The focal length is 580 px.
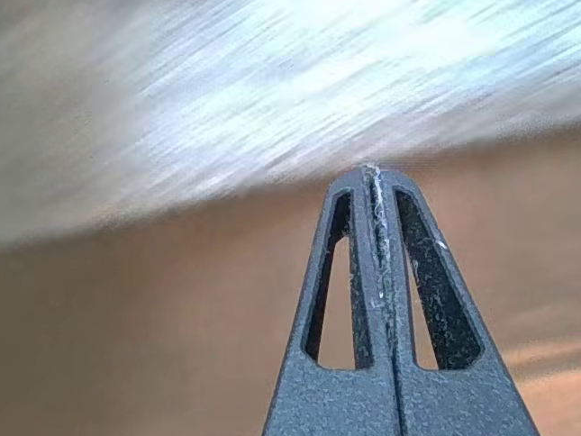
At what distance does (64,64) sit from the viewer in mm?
347

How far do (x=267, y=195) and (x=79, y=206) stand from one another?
0.125 meters

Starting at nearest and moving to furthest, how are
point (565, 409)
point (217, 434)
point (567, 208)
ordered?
point (567, 208)
point (565, 409)
point (217, 434)

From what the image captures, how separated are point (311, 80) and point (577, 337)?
0.206 metres

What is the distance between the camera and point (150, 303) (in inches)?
15.75

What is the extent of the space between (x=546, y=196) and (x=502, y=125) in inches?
1.83

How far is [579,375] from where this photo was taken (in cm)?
32.4

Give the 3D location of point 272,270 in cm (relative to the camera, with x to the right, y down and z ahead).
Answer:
(-1.1, 3.3, 36.3)

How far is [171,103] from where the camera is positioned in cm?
33.6

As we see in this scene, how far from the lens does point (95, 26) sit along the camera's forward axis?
334 mm

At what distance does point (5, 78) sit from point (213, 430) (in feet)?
0.891

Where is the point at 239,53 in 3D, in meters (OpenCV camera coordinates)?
(-0.028, -0.089, 0.315)

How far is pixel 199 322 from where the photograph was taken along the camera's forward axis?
1.291 feet

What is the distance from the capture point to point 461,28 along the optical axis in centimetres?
27.8

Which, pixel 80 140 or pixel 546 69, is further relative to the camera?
pixel 80 140

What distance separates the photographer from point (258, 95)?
31.9 cm

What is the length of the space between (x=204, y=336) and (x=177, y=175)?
4.54 inches

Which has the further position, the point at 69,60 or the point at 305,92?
the point at 69,60

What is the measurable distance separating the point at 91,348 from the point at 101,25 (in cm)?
22.8

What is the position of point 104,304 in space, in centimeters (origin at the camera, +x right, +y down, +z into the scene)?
(-12.9, 6.0, 41.2)

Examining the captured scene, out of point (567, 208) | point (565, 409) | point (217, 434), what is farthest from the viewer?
point (217, 434)

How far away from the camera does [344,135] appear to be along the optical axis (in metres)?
0.313
